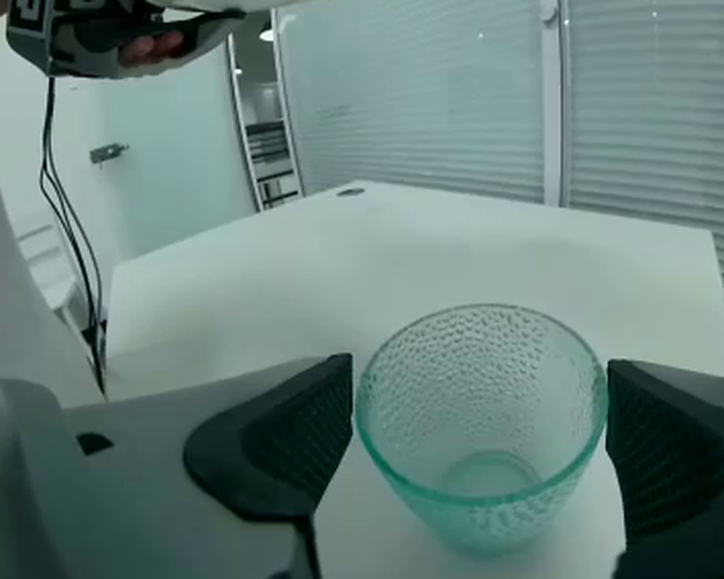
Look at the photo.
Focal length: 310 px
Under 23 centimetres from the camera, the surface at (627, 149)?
no
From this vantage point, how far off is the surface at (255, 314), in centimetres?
35.2 centimetres
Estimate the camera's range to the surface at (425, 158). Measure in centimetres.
71.4 centimetres
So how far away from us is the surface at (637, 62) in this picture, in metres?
0.249 metres
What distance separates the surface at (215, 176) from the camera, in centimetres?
191.8 centimetres
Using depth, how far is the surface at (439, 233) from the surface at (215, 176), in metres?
1.926 metres
